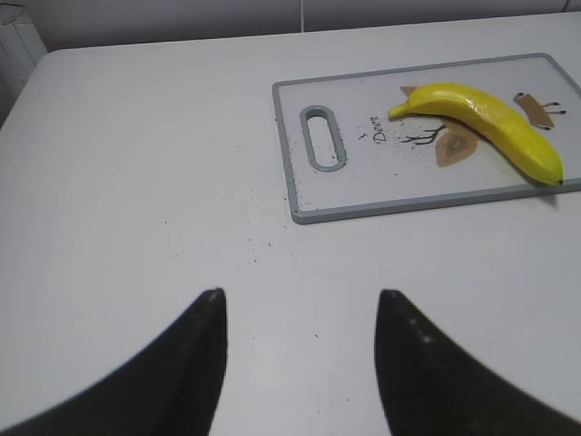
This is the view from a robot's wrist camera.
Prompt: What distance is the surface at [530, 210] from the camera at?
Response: approximately 16.9 in

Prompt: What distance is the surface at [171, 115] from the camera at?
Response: approximately 21.5 in

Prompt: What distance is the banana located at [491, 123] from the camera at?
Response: approximately 18.3 in

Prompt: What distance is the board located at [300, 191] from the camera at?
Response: approximately 17.8 in

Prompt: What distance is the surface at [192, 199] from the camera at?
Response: approximately 17.9 in

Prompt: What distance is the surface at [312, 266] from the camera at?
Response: approximately 15.7 in

